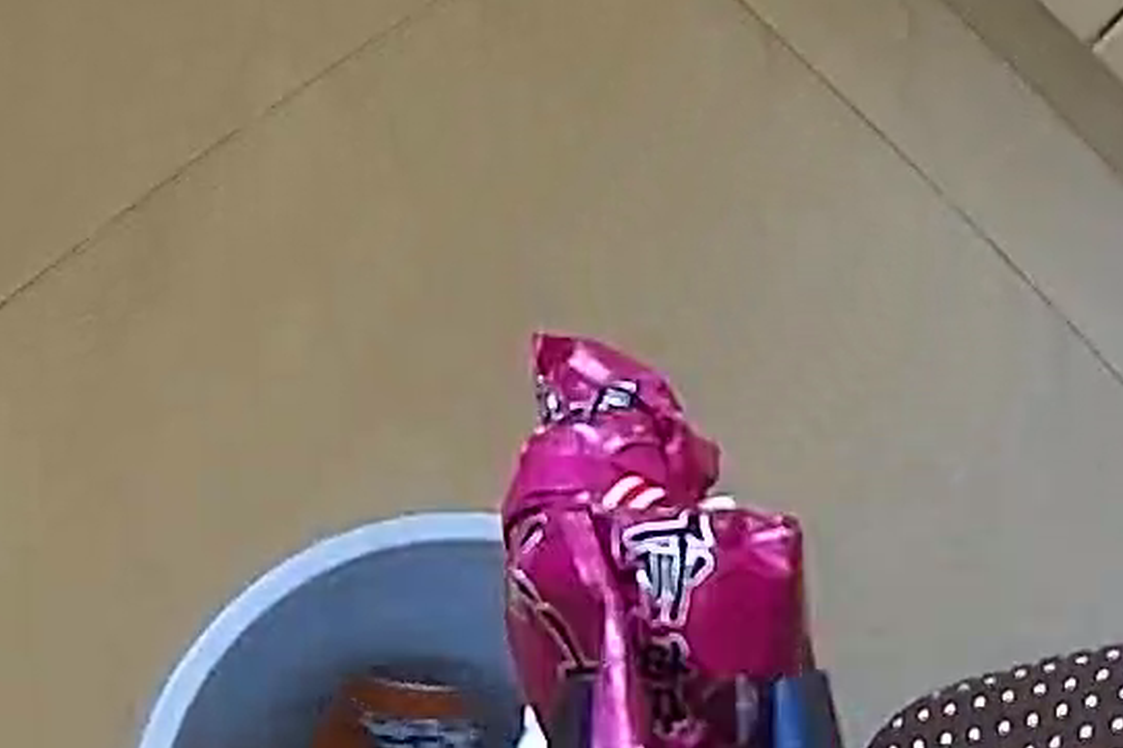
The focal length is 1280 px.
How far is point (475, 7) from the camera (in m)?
0.857
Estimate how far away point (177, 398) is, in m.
0.687
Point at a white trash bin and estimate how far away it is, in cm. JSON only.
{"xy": [411, 597], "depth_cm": 48.3}
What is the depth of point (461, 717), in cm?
58.0
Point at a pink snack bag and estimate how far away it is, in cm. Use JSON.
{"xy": [641, 579], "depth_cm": 12.9}
